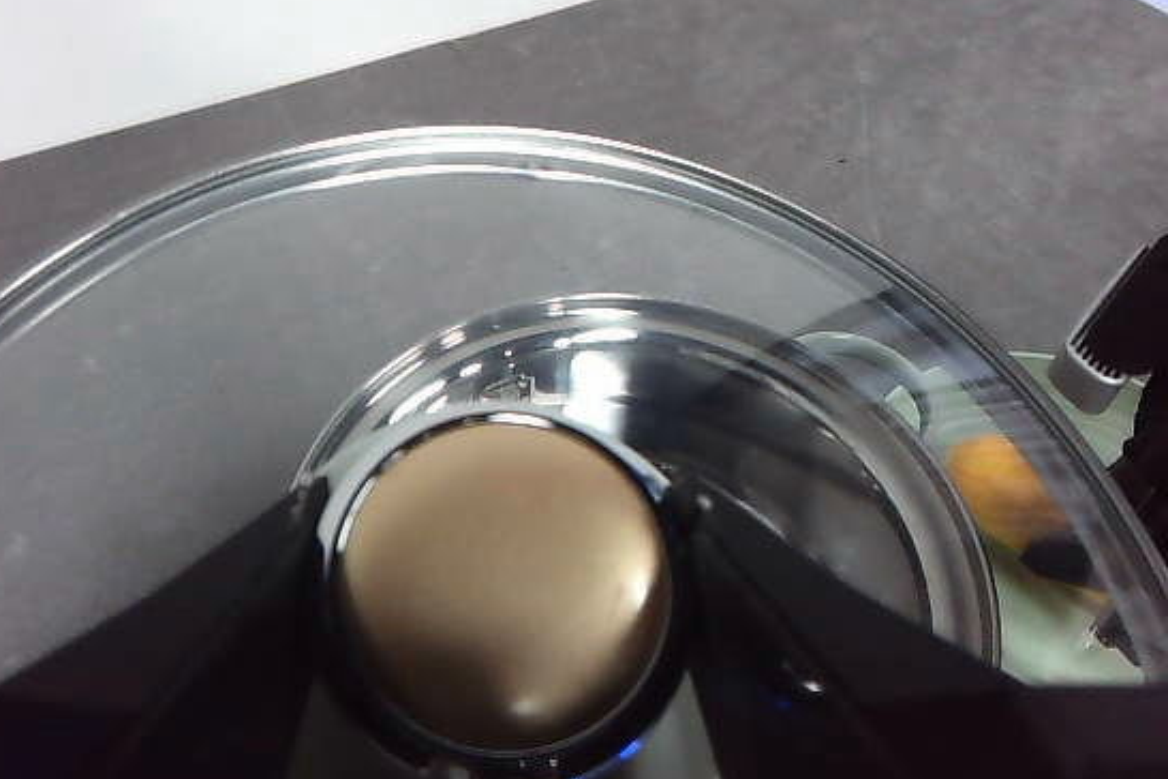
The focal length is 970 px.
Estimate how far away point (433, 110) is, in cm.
76.4
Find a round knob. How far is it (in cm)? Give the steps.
Location: (505, 563)
Edge pixels: (453, 427), (558, 741)
Size in pixels = √((558 − 453)² + (741 − 427)²) = 331 px
Physical size ≈ 3.6 cm
Distance from the camera = focal length × physical size ÷ size in pixels = 970 × 3.6 ÷ 331 = 10.5 cm
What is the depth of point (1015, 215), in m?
0.660
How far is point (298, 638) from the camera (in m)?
0.111
